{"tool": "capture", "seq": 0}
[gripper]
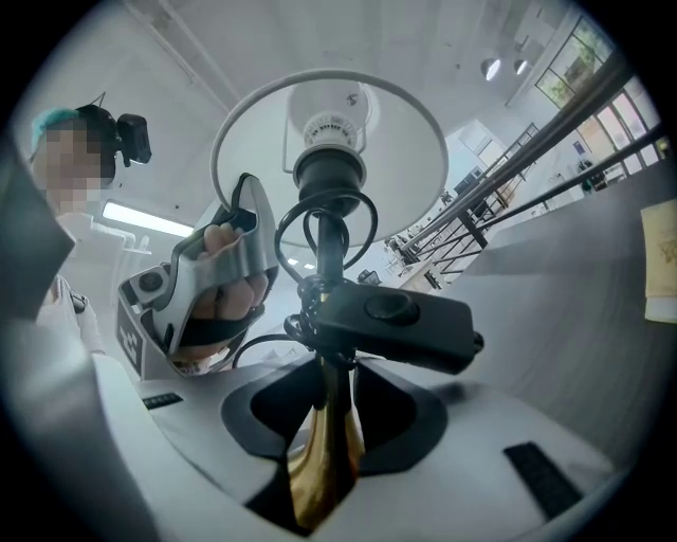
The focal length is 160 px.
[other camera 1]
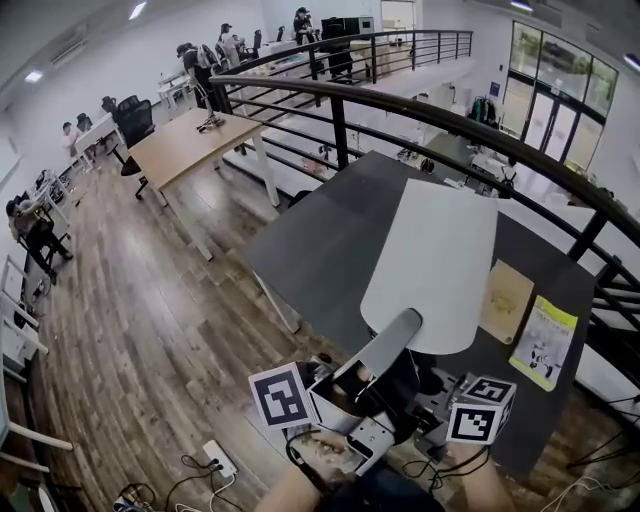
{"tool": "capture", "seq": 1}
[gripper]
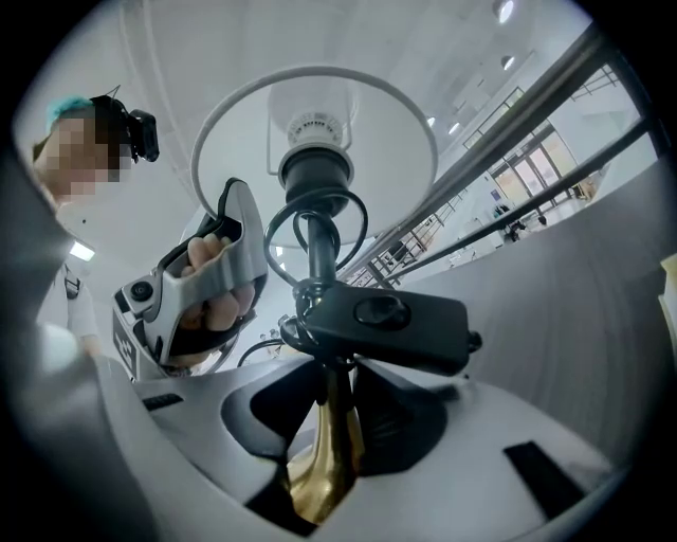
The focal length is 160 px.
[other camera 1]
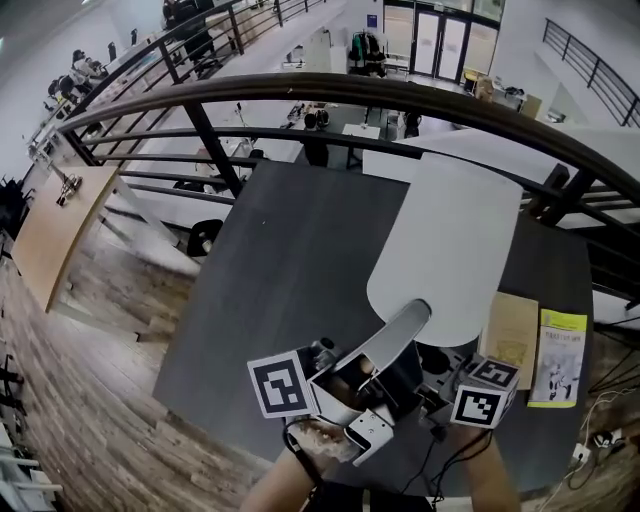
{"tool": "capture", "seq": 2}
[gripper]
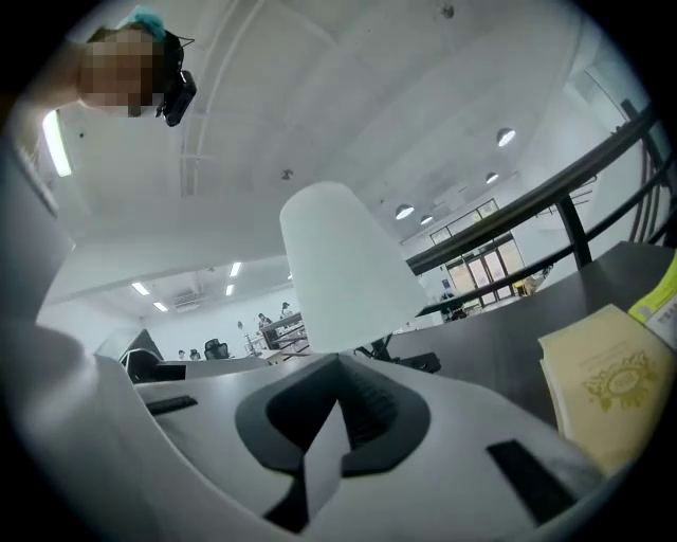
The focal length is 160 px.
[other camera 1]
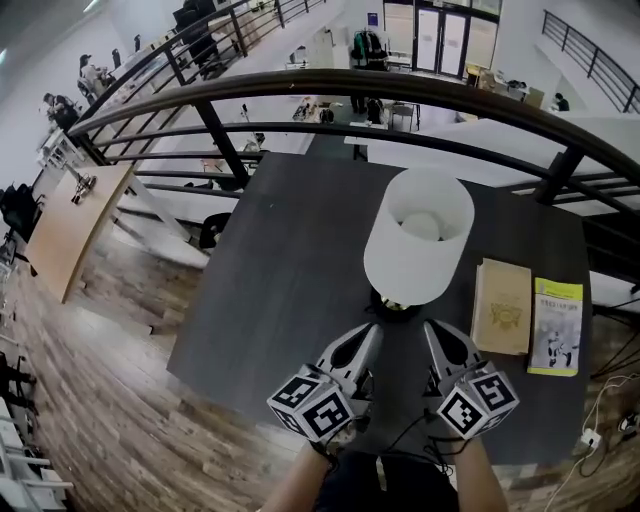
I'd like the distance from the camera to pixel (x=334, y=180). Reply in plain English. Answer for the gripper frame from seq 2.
Pixel (x=334, y=180) appears at a camera distance of 3299mm.

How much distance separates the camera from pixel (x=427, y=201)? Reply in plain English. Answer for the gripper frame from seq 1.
Along the camera's viewing axis, pixel (x=427, y=201) is 533mm out.

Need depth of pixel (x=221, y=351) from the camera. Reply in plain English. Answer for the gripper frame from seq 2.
The z-distance from the camera to pixel (x=221, y=351) is 2488mm.

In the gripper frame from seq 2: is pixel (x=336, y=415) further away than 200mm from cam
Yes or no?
Yes.

